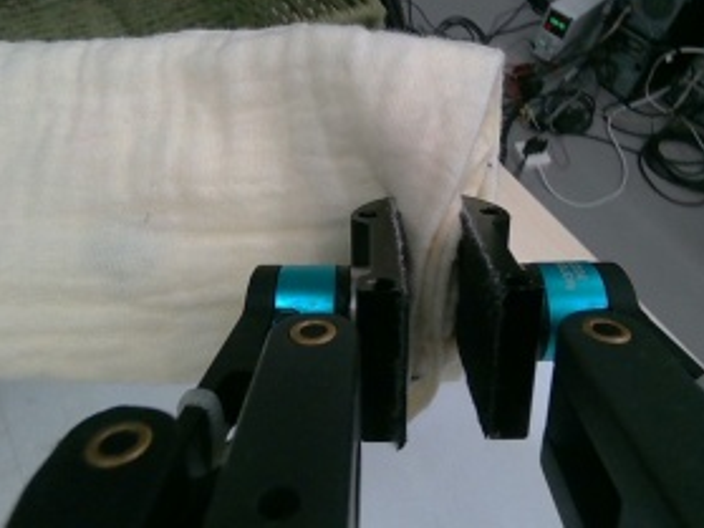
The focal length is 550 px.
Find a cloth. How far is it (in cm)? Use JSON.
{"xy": [76, 180], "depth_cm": 13.7}
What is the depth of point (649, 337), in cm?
6.7
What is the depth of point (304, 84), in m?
0.128
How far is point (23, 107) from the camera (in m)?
0.149
